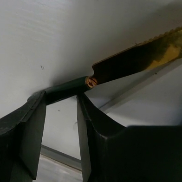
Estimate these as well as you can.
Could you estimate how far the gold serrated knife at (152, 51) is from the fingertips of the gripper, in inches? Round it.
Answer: 3
